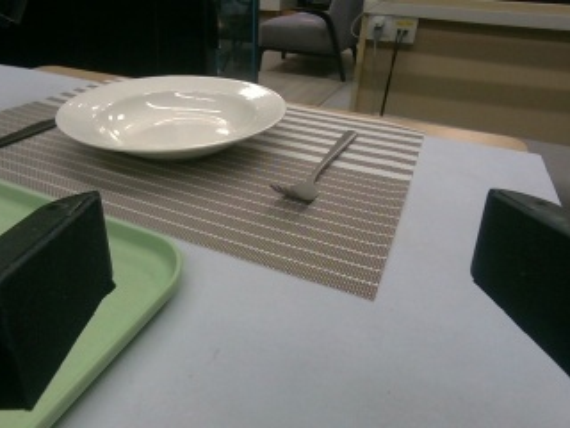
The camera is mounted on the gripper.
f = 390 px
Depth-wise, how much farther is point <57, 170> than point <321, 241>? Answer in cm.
Something like 6.2 cm.
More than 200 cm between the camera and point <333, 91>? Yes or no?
yes
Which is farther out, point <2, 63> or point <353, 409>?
Point <2, 63> is further.
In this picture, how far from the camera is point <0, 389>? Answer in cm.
It's about 5.9 cm away.
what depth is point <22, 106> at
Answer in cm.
Somewhere near 44.9 cm.
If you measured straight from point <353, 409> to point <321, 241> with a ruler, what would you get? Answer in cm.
They're about 11.5 cm apart.
